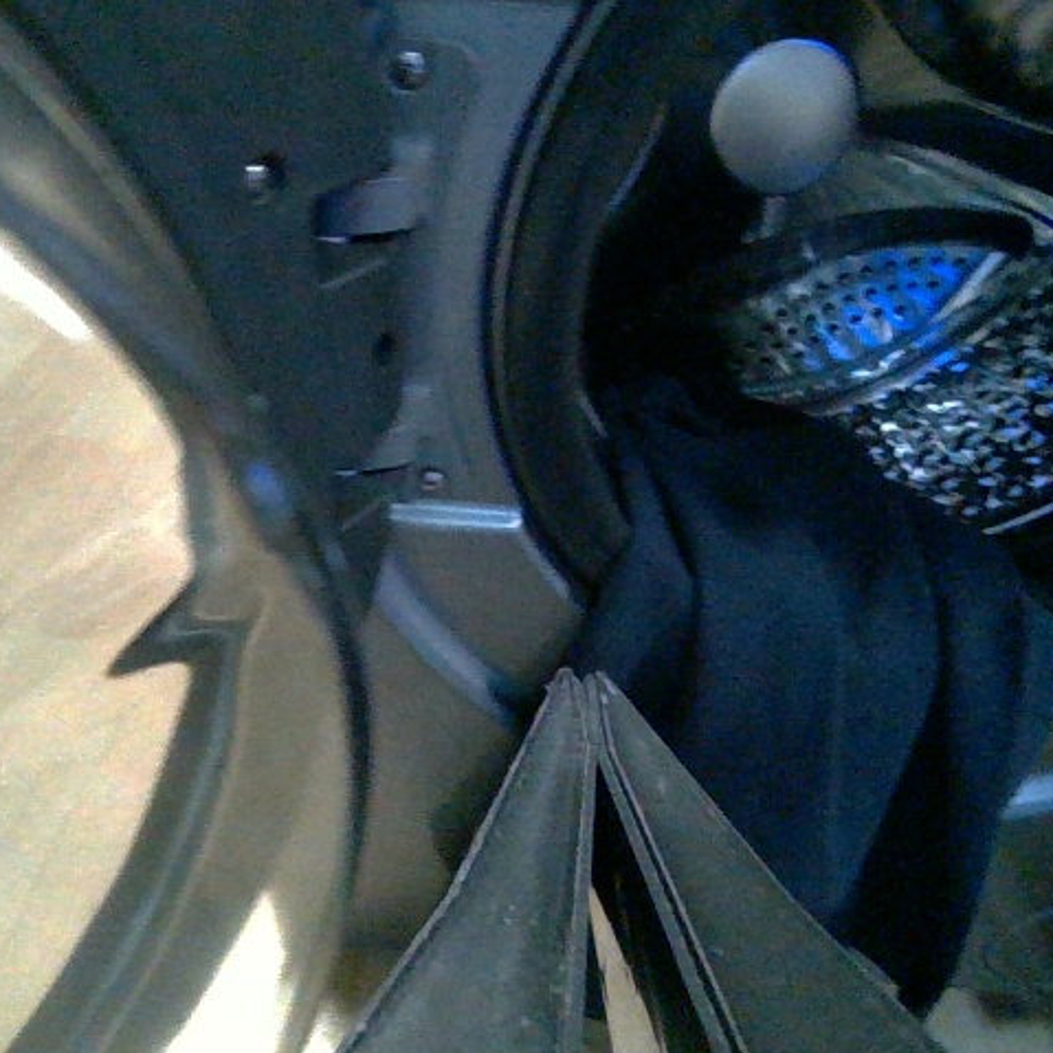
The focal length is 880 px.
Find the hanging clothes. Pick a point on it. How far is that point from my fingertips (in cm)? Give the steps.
Where the fingertips would meet: at (573, 700), depth: about 10.2 cm
Hanging clothes: at (816, 662), depth: about 39.2 cm
Ahead = object depth - fingertip depth = 39.2 - 10.2 = 29.0 cm
Right of the fingertips: about 13.8 cm
Down from the fingertips: about 3.6 cm
Distance = sqrt(ahead^2 + right^2 + down^2) = sqrt(29.0^2 + 13.8^2 + 3.6^2) = 32.3 cm
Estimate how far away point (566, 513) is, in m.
0.365
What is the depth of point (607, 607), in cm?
38.6
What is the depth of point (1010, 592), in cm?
39.8
